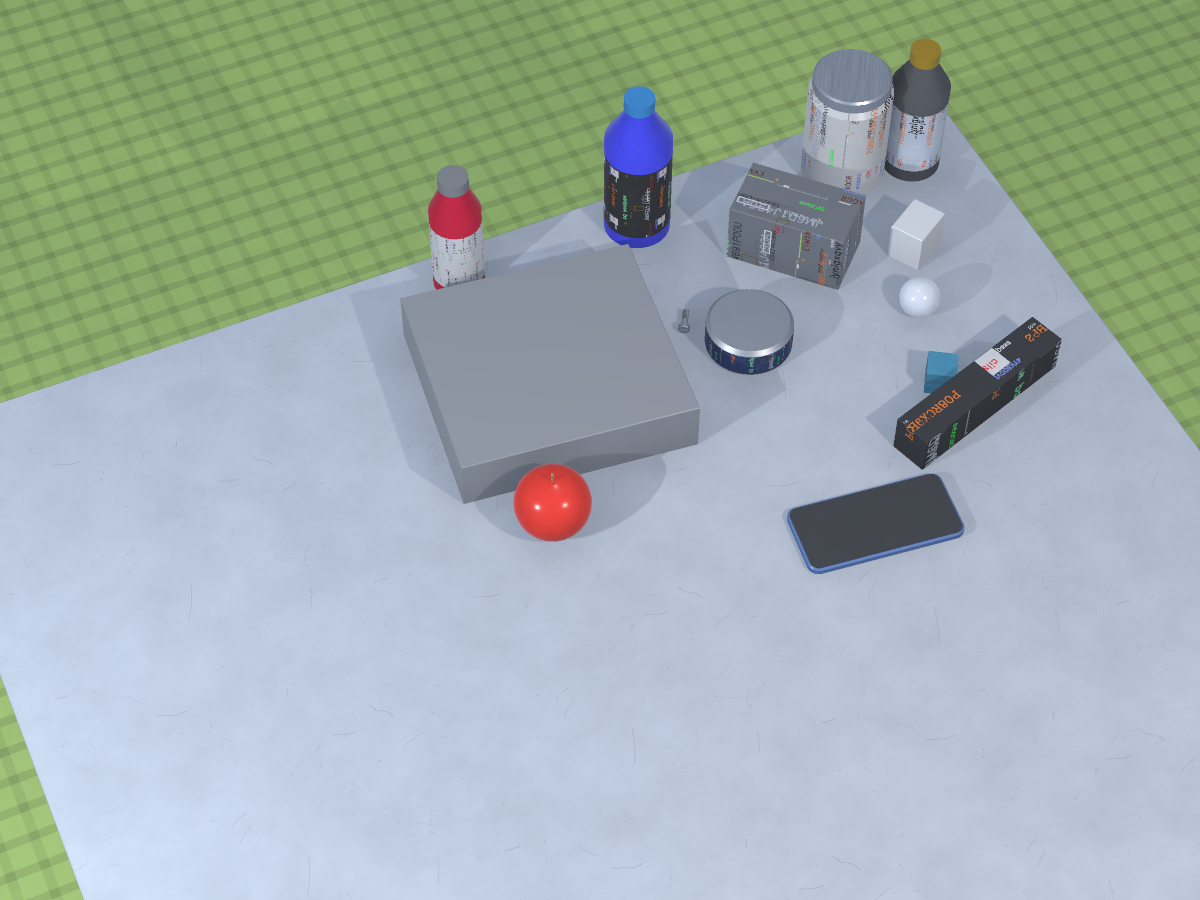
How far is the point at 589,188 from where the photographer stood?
11.537 feet

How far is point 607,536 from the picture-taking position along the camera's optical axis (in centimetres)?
234.4

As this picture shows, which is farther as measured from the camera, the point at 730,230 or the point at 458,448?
the point at 730,230

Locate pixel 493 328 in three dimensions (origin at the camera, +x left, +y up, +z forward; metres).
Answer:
(0.101, 0.115, 2.419)

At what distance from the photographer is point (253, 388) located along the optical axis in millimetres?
2447

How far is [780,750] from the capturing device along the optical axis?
7.246 feet

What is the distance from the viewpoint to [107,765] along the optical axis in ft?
7.21

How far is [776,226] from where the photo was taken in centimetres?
248.6

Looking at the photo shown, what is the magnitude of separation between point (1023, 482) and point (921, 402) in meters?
0.12

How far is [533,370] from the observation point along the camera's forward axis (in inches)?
94.04

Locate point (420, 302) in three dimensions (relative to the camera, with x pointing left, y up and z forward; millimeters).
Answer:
(171, 141, 2438)

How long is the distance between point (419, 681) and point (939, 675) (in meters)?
0.46

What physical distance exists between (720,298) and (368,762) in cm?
58.8

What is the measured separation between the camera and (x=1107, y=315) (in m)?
3.38

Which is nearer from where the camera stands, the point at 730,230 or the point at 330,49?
the point at 730,230

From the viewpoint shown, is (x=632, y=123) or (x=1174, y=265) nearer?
(x=632, y=123)

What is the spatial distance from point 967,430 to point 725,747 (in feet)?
1.36
